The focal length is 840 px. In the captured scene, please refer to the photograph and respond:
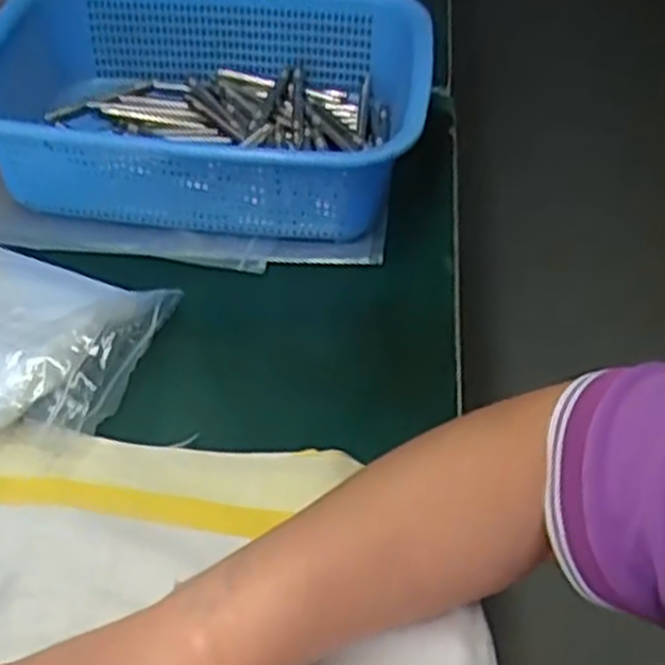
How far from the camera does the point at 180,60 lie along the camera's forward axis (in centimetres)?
69.0

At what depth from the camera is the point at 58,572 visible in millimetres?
380

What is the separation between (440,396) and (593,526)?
157mm

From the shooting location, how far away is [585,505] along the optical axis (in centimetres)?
33.7

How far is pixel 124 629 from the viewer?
12.00 inches

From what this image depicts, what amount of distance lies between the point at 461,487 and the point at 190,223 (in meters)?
0.292

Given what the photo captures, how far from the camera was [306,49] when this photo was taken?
66.6 centimetres

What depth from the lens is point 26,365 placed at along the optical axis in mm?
432

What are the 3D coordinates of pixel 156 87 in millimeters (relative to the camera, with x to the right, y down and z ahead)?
(-137, -179, 697)

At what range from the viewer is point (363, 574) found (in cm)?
32.5

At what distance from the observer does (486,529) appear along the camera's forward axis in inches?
13.59

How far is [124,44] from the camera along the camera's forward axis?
2.255 ft

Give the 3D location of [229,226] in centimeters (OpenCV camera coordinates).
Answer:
(-6.6, -6.2, 55.9)

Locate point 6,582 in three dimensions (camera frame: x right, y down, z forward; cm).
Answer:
(-15.5, 11.9, 37.6)
